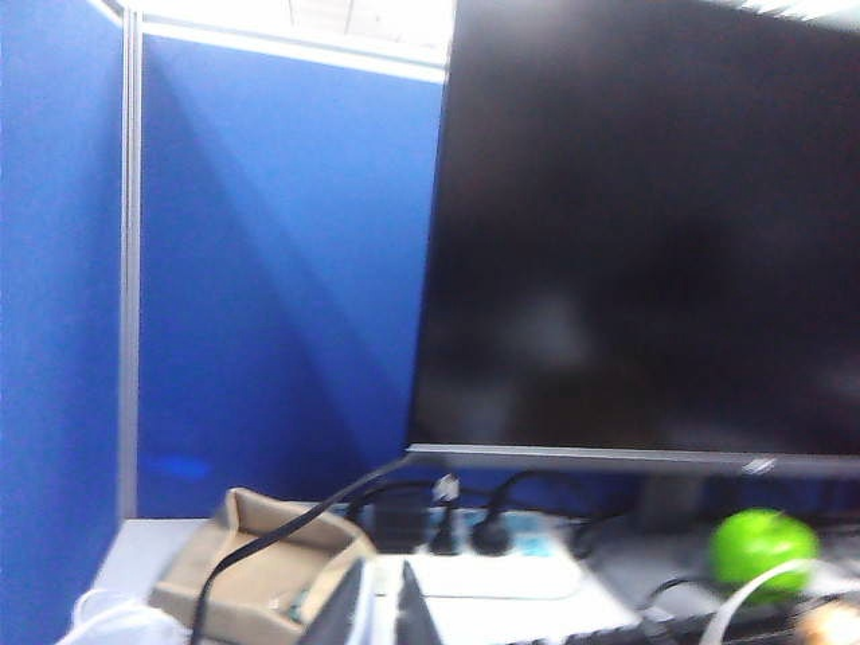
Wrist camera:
How long is a straight line from the fingertips to the monitor at (x=640, y=305)?
Answer: Approx. 41.9 cm
